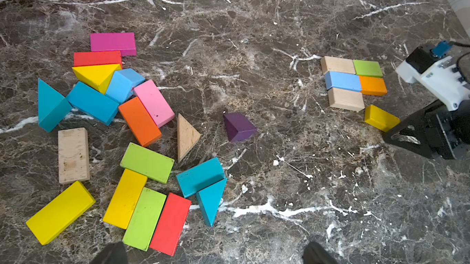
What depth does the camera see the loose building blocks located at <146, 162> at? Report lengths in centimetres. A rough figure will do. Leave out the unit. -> 29
